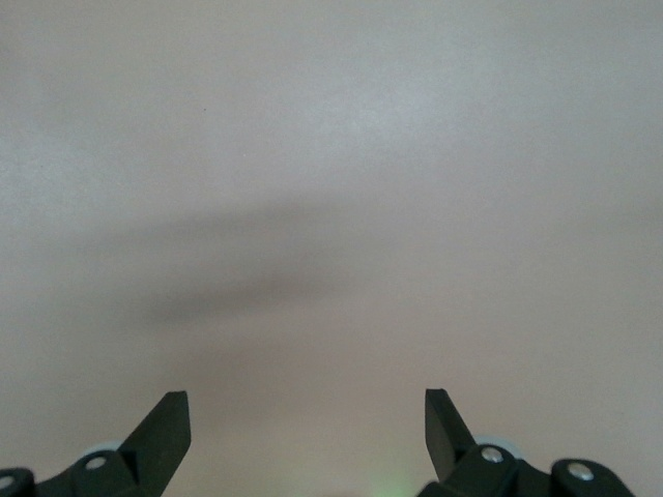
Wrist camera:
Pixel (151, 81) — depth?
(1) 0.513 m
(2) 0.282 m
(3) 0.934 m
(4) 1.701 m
(1) 0.513 m
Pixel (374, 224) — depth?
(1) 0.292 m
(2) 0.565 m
(2) 0.565 m
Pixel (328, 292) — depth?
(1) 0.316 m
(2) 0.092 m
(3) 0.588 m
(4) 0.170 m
(3) 0.588 m
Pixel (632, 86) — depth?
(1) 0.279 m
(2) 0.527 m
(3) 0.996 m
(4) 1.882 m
(2) 0.527 m
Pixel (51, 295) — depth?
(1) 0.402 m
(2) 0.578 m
(2) 0.578 m
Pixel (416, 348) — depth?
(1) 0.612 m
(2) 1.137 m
(1) 0.612 m
